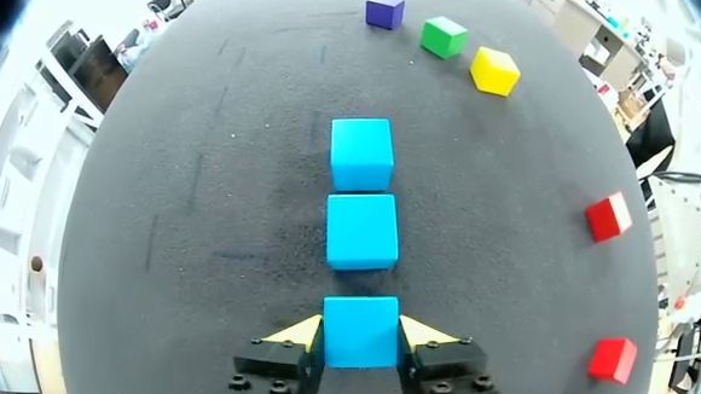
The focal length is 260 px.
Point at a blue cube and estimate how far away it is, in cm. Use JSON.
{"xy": [363, 148], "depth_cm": 12.3}
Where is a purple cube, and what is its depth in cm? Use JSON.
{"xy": [384, 9], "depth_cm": 18.3}
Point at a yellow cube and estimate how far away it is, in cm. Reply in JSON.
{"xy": [494, 71], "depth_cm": 15.7}
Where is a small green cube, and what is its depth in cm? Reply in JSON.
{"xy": [442, 36], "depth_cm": 17.1}
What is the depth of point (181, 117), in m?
0.17
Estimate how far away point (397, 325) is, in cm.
9.8
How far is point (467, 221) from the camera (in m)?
0.14
